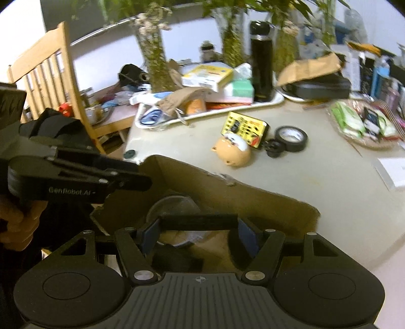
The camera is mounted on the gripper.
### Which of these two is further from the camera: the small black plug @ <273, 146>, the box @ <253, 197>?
The small black plug

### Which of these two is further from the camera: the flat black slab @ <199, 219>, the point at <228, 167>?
The point at <228, 167>

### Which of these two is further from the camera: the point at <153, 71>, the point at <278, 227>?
The point at <153, 71>

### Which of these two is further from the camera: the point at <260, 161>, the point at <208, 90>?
The point at <208, 90>

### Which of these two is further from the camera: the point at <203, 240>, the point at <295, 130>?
The point at <295, 130>

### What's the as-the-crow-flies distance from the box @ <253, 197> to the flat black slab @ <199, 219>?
97 millimeters

